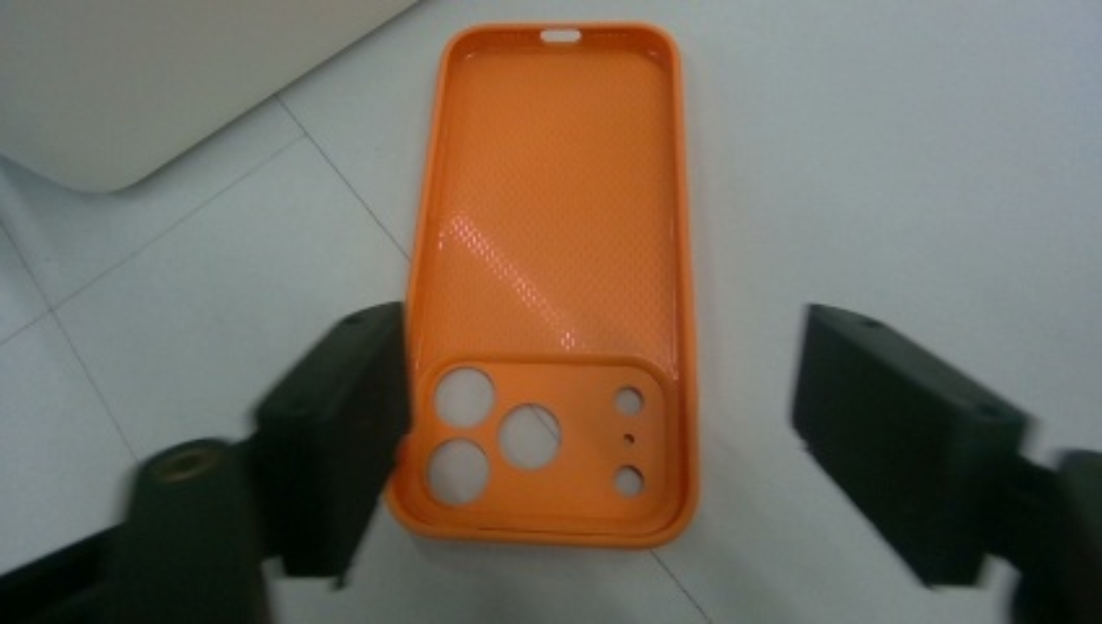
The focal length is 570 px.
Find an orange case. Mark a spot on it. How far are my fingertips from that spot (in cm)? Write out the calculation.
Where the fingertips would meet: at (594, 344), depth ≈ 11.2 cm
Orange case: at (552, 284), depth ≈ 16.1 cm
Ahead = object depth − fingertip depth = 16.1 − 11.2 = 4.9 cm
Right of the fingertips ≈ -0.8 cm
Down from the fingertips ≈ -1.4 cm
Distance = √(ahead² + right² + down²) = √(4.9² + (-0.8)² + (-1.4)²) = 5.2 cm
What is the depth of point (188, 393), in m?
0.158
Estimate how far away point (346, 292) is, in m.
0.165
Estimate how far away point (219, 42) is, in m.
0.156
